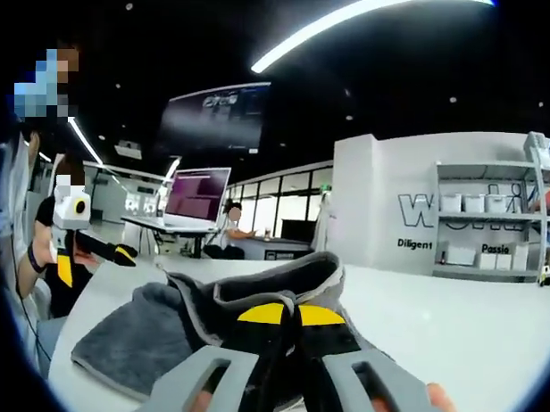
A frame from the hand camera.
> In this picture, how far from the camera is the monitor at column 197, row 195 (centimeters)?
~76.2 centimeters
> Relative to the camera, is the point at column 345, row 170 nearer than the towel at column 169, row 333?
No
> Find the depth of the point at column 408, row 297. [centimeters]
~39.8 centimeters
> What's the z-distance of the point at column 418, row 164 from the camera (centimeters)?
~212.3 centimeters
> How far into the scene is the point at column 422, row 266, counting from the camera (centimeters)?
~183.8 centimeters
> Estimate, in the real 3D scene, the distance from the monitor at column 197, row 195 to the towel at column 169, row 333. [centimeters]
~66.4 centimeters
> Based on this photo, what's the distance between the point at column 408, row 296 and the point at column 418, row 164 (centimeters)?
~256.0 centimeters
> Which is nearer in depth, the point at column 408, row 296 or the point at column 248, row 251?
The point at column 408, row 296
